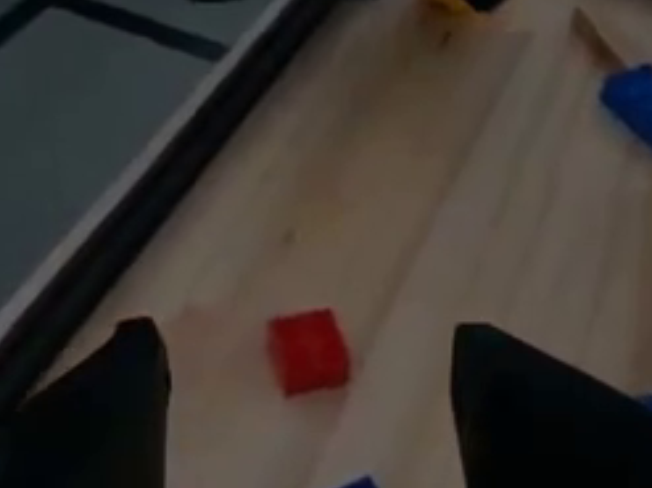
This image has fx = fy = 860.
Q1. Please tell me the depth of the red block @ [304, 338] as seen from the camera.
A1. Its depth is about 39.8 cm.

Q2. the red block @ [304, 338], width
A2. 3.3 cm, roughly.

